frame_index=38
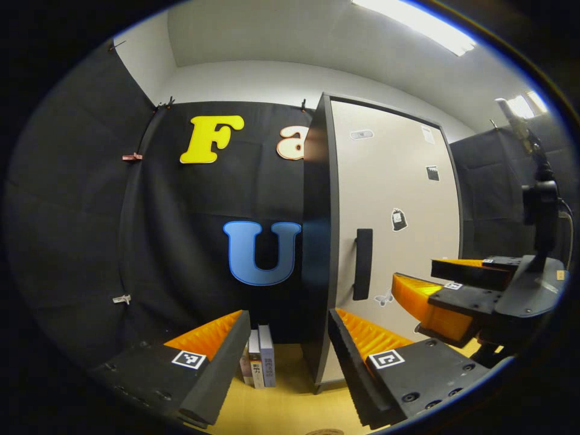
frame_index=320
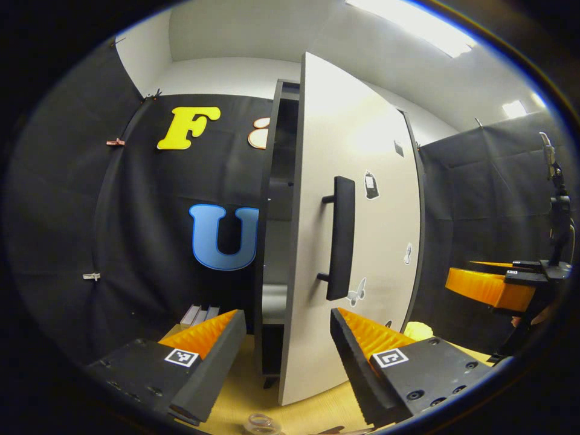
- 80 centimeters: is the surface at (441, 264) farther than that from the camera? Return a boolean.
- True
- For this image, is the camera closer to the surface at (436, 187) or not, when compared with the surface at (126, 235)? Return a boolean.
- False
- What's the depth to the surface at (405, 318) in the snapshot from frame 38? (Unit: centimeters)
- 35.4 centimeters
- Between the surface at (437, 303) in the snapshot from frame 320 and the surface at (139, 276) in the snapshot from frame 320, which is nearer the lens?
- The surface at (139, 276) in the snapshot from frame 320
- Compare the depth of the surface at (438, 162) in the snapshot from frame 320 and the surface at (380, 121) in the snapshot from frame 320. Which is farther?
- The surface at (438, 162) in the snapshot from frame 320
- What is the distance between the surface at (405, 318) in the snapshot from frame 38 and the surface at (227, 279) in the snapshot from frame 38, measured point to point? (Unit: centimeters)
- 68.6 centimeters
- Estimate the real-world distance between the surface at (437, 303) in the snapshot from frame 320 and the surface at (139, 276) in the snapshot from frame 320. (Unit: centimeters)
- 182.2 centimeters
